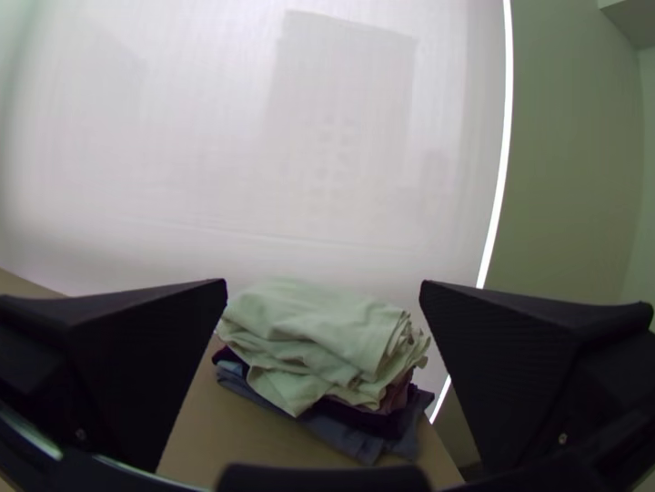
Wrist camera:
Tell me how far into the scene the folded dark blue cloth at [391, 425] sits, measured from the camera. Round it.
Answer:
approx. 34 centimeters
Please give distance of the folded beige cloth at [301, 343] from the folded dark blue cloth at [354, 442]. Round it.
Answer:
approx. 16 centimeters
